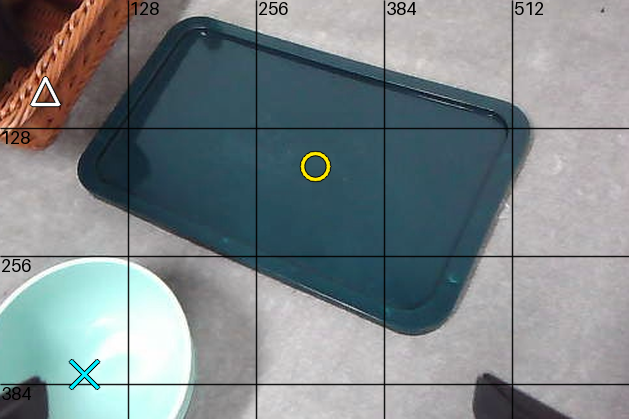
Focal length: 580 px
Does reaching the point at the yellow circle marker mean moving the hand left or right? right
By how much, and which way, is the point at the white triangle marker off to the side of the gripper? left 138 mm
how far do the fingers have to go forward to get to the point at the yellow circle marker 265 mm
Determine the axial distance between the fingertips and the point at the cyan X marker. 191 mm
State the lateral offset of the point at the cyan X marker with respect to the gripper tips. left 104 mm
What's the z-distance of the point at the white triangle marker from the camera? 374 mm
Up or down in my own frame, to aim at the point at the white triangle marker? up
